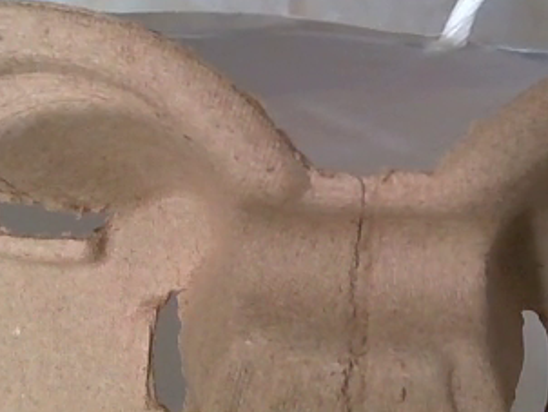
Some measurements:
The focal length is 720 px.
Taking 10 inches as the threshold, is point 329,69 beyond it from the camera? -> Yep.
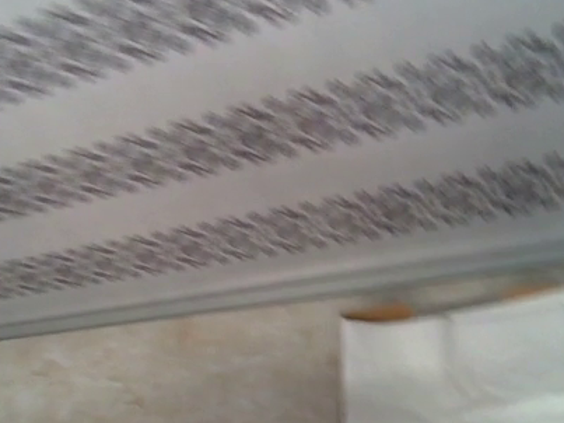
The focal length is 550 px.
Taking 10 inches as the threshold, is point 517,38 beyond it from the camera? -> Yep.
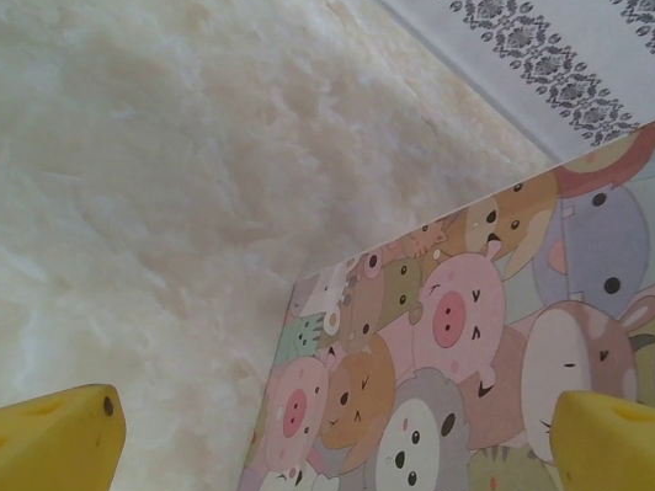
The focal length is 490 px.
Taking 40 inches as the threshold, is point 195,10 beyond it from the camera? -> Nope.
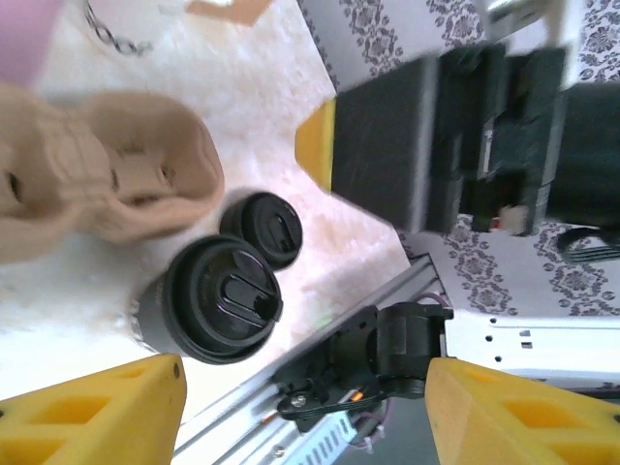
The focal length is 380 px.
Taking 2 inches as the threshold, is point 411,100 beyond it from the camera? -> Yep.
